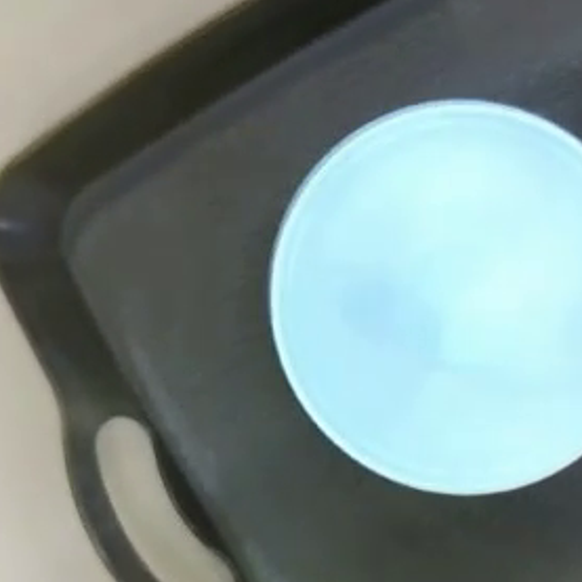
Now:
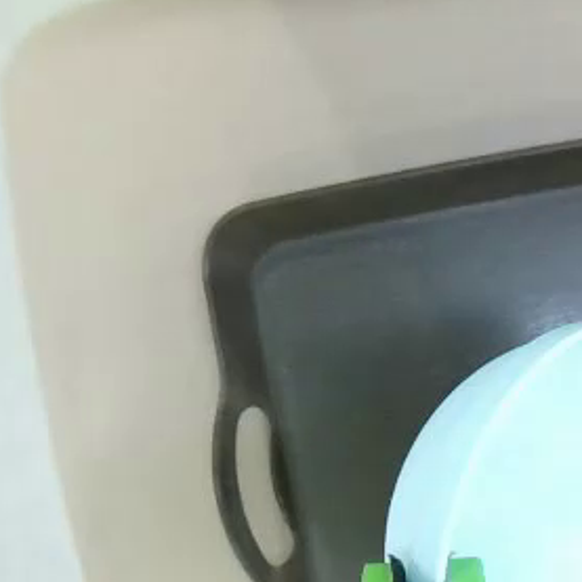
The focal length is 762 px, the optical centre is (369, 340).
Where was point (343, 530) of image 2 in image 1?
[289, 536]
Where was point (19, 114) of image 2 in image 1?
out of view
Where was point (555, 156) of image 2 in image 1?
out of view
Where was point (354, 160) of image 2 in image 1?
[138, 45]
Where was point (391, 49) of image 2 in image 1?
out of view
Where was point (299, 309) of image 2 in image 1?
[127, 266]
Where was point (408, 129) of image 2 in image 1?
out of view
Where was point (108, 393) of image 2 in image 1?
out of view
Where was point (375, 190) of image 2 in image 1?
[174, 70]
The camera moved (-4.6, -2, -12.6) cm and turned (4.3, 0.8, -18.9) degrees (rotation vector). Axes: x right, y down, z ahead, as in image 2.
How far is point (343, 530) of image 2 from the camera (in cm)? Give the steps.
In image 1: (289, 536)
Lens distortion: too large to triangulate
Estimated depth ~ 40.1 cm
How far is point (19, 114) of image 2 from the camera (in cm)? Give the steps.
In image 1: out of view, so can't triangulate
Estimated depth ~ 39.3 cm
